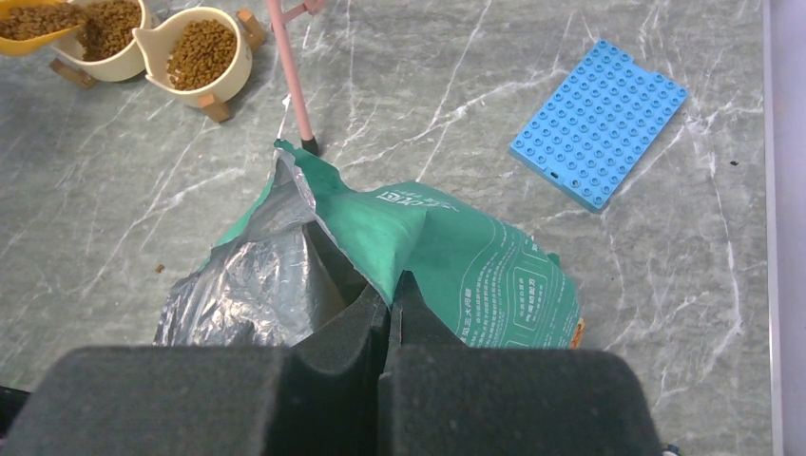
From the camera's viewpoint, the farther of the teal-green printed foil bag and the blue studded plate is the blue studded plate.
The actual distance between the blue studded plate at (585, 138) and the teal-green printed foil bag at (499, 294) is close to 36.7 cm.
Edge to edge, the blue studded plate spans 12.7 cm.
